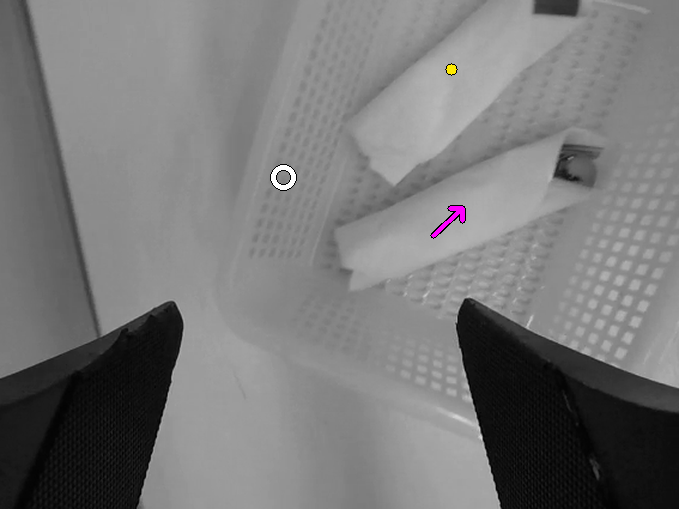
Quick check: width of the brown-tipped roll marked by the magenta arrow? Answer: 0.054 m
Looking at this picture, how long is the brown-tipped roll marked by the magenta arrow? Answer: 0.214 m
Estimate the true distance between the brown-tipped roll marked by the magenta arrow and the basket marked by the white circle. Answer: 0.132 m
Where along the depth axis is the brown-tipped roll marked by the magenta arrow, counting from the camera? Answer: 0.336 m
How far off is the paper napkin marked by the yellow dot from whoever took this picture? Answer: 0.352 m
